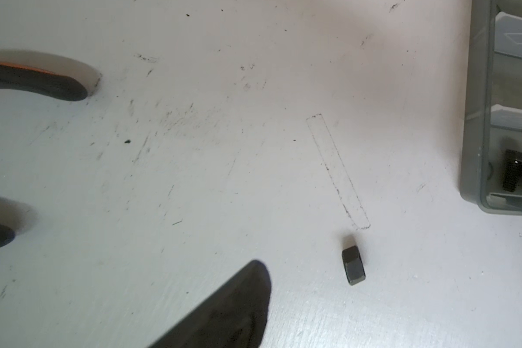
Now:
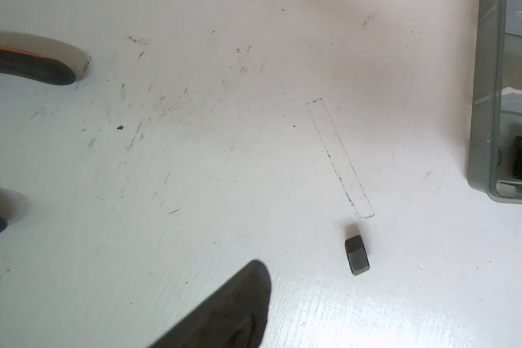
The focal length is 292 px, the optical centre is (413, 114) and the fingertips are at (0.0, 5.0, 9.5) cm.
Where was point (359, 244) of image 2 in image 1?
[355, 254]
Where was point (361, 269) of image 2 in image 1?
[357, 279]
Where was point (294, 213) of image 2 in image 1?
[293, 224]
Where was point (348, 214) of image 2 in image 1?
[345, 225]
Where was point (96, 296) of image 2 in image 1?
[98, 306]
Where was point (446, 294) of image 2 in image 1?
[440, 304]
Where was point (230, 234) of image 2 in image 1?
[231, 245]
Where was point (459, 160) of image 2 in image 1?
[452, 173]
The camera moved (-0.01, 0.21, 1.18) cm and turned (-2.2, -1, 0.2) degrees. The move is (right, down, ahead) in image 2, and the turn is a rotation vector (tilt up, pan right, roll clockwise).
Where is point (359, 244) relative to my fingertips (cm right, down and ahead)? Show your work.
Match in image 1: (355, 254)
Lens distortion: small
With the camera's turn undone = (355, 254) rotated by (2.2, 1, -0.2) degrees = (362, 240)
Parallax in y = 240 - 244 = -4 px, too small to triangulate
Depth by eye ≈ 19.7 cm
Right of the camera ≈ -3.7 cm
Down from the camera ≈ 8.2 cm
Offset = (right, down, depth) - fingertips = (-3.7, 8.2, 19.7) - (0.0, 5.0, 9.5) = (-3.7, 3.2, 10.2) cm
Between the fingers? no
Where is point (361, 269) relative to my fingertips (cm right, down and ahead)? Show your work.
Match in image 1: (357, 279)
Lens distortion: small
With the camera's turn undone = (357, 279) rotated by (2.2, 1, -0.2) degrees = (364, 264)
Parallax in y = 264 - 269 = -5 px, too small to triangulate
Depth by eye ≈ 19.2 cm
Right of the camera ≈ -3.5 cm
Down from the camera ≈ 9.6 cm
Offset = (right, down, depth) - fingertips = (-3.5, 9.6, 19.2) - (0.0, 5.0, 9.5) = (-3.5, 4.6, 9.7) cm
Between the fingers? no
